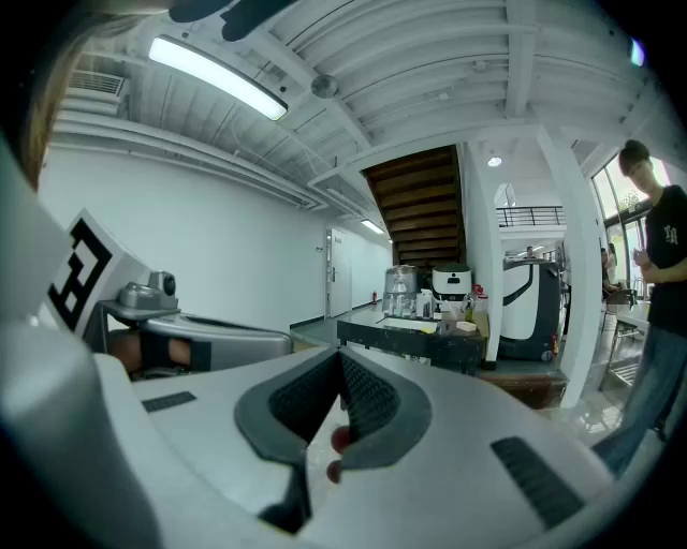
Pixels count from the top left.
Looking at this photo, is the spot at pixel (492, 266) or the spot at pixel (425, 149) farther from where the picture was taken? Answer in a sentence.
Of the two, the spot at pixel (492, 266) and the spot at pixel (425, 149), the farther is the spot at pixel (425, 149).
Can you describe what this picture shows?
It is a fisheye view from a gripper in a white-walled indoor space, with a cluttered black table in front of a wooden staircase and a person in a dark T-shirt and jeans standing on the right.
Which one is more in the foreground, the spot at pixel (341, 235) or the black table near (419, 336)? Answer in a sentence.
Comparing the spot at pixel (341, 235) with the black table near (419, 336), the nearer to the camera is the black table near (419, 336).
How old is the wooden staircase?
The photo doesn't show how old the staircase is, so I can't tell.
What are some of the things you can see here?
There is a gripper, a black table with items on it, a wooden staircase, a white door, ceiling lights and a person standing on the right.
